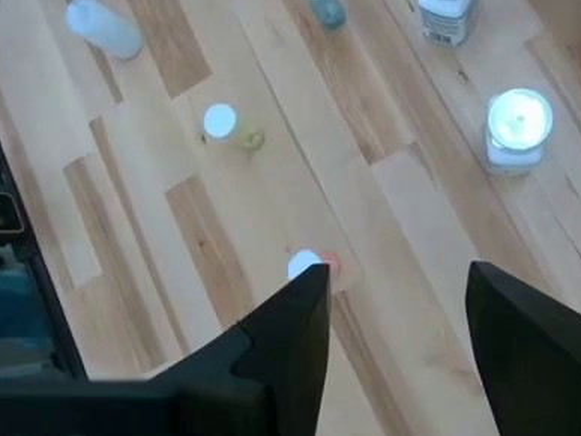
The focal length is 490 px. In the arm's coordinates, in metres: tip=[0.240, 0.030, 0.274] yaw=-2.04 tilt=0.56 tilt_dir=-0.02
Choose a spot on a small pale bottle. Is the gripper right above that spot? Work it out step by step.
Small pale bottle: at (225, 128)
Spot straight below the gripper: (464, 276)
Gap right in the image ≈ -0.171 m
Gap up in the image ≈ 0.111 m
Image right, in the arm's axes = (cos(yaw), sin(yaw)) = (cos(-2.04), sin(-2.04)) = (-0.452, -0.892)
Image up, in the arm's axes = (-sin(yaw), cos(yaw)) = (0.892, -0.452)
Move = gap right × image right + gap up × image up = -0.171 × (-0.452, -0.892) + 0.111 × (0.892, -0.452) = (0.176, 0.102) m
New position = tip + move = (0.240, 0.030) + (0.176, 0.102) = (0.416, 0.132) m
Length of the move = √(0.176² + 0.102²) = 0.203 m
Lined up (within 0.02 m)? 0.203 ≥ 0.02, so no
